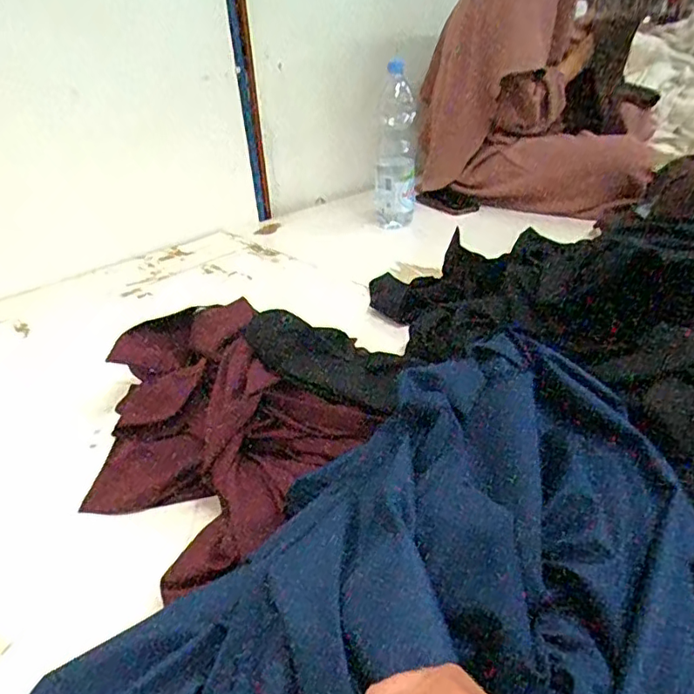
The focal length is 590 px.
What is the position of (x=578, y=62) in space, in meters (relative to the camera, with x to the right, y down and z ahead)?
(0.499, -0.614, 1.278)

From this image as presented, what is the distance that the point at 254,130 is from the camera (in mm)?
1331

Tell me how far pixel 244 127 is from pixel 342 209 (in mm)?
275

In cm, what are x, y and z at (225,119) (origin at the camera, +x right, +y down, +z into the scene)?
(-25.7, -48.0, 125.3)

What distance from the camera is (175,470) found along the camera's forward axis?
1.990ft

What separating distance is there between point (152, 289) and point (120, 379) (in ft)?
1.160

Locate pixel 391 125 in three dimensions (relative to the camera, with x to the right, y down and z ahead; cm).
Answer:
(9.3, -45.9, 122.6)

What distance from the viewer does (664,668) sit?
0.381 meters

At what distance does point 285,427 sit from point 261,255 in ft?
2.199

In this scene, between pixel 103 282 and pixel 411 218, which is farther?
pixel 411 218

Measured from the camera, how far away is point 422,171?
4.776ft

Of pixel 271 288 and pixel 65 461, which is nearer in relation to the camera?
pixel 65 461

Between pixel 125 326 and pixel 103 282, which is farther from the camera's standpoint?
pixel 103 282

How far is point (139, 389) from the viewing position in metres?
0.692

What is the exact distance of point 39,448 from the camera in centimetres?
71.2

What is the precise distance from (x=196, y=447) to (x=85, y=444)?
185 millimetres

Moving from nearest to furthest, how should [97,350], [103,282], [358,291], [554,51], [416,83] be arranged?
1. [97,350]
2. [358,291]
3. [103,282]
4. [554,51]
5. [416,83]

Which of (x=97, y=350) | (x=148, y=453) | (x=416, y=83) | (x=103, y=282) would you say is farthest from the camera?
(x=416, y=83)

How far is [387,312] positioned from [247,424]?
1.287 feet

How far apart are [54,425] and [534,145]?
111.1 cm

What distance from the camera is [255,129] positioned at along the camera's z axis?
4.374ft

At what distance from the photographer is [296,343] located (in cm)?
63.8

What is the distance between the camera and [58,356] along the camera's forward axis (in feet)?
2.924
